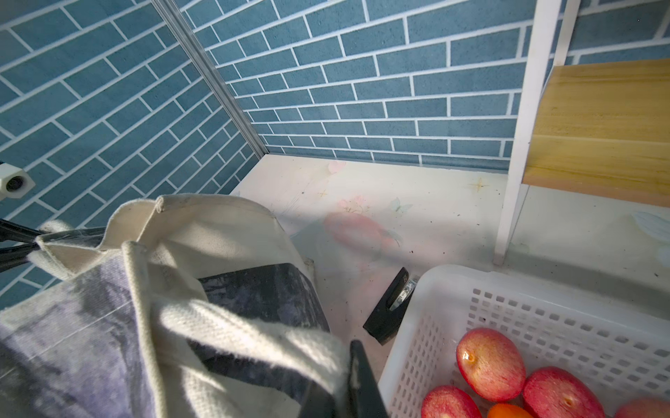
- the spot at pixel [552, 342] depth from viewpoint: 23 centimetres.
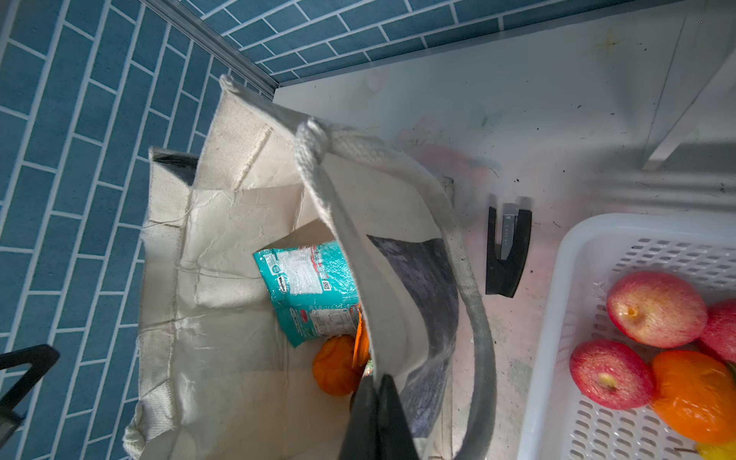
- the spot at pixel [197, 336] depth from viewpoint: 27 centimetres.
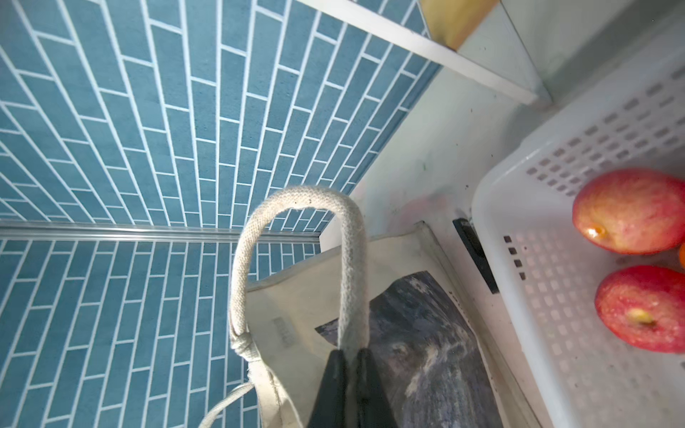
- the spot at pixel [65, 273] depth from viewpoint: 60 centimetres.
